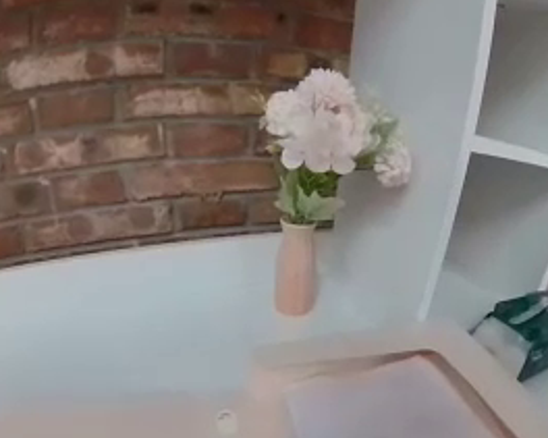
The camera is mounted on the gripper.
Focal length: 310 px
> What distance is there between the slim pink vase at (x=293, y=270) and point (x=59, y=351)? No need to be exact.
approximately 318 millimetres
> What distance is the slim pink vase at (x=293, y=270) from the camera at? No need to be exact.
approximately 397 millimetres
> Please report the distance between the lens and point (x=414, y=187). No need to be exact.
approximately 309 millimetres
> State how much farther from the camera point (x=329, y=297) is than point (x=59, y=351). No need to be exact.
approximately 107 millimetres
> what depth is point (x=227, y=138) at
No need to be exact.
approximately 499 millimetres
